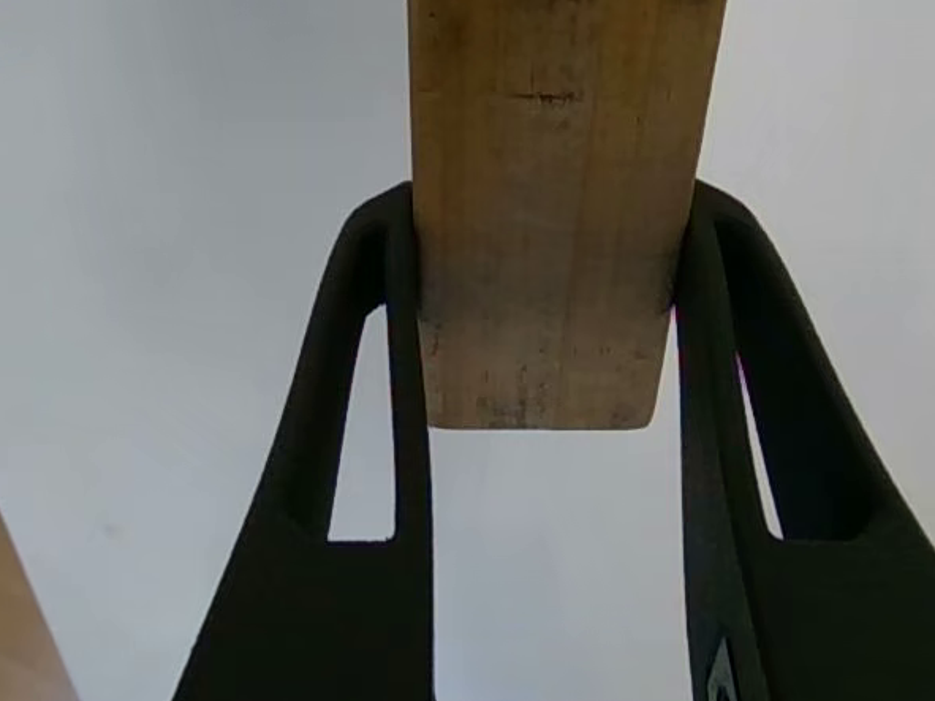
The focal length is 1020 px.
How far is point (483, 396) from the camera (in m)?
0.120
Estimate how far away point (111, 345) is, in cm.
33.9
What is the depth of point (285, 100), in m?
0.301
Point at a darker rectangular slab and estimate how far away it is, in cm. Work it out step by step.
Position in the image: (557, 163)
Edge pixels: (412, 176), (695, 176)
Span in pixels = 695 - 412 = 283 px
Actual span ≈ 2.8 cm
Distance from the camera = focal length * actual span / span in pixels = 1020 * 2.8 / 283 = 10.1 cm
